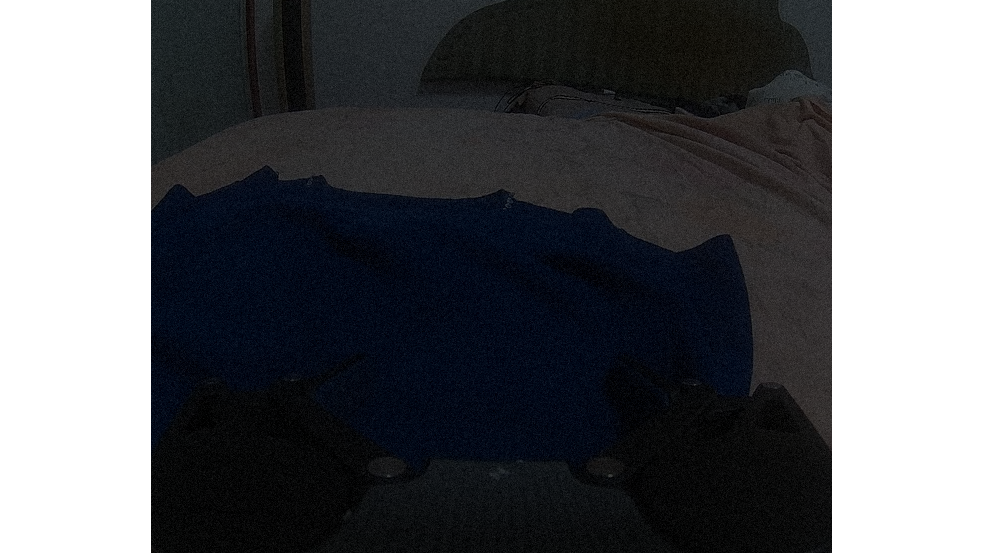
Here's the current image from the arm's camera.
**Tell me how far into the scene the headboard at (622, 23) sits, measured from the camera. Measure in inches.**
About 42.7 in.

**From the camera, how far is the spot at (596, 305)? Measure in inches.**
Somewhere near 6.6 in.

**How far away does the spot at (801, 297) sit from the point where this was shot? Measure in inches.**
Looks like 7.6 in.

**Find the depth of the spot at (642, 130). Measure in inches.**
20.8 in, roughly.

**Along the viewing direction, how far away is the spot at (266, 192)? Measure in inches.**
I'd estimate 11.3 in.

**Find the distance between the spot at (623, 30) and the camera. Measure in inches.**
The spot at (623, 30) sits about 43.4 in away.

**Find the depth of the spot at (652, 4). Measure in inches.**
Roughly 40.5 in from the viewpoint.

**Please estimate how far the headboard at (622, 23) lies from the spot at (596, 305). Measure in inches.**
~54.8 in

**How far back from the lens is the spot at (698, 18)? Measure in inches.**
The camera is 40.9 in from the spot at (698, 18).

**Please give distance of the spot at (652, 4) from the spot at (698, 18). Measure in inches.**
~8.5 in

